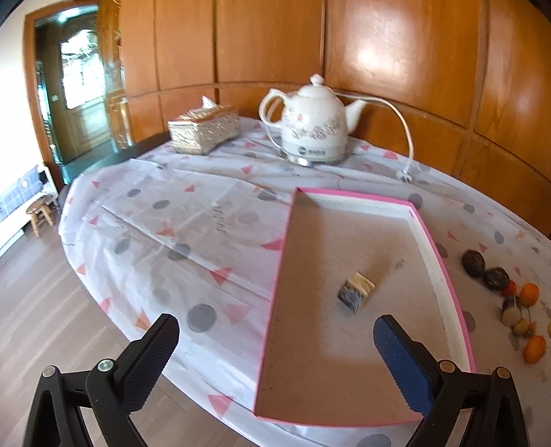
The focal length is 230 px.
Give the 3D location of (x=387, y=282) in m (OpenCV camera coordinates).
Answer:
(0.127, 0.065, 0.237)

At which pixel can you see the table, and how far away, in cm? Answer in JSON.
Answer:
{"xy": [145, 225], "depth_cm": 32.4}

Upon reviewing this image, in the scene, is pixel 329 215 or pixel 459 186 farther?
pixel 459 186

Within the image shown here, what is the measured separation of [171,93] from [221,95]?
0.298 m

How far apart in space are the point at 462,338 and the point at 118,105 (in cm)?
266.2

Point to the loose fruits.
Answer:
(529, 293)

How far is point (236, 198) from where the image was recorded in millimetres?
378

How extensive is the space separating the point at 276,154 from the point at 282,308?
410mm

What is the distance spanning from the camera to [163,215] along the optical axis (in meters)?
0.345

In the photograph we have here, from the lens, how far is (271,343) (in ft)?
0.602

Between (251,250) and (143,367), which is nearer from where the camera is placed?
(143,367)

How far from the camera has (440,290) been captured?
0.210 meters

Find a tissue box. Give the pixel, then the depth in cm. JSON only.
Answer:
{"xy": [204, 130], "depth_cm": 53.0}

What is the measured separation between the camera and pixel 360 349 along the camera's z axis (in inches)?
6.93

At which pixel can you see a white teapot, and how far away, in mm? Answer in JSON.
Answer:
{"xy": [314, 125], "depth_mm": 439}

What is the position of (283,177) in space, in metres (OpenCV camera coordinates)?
(0.015, -0.086, 0.430)

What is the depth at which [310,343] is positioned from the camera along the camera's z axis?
0.184 m

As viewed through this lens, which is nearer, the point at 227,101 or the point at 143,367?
the point at 143,367

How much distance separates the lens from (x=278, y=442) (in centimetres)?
12.8

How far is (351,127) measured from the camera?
47.1 centimetres

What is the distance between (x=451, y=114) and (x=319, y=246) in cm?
47.3
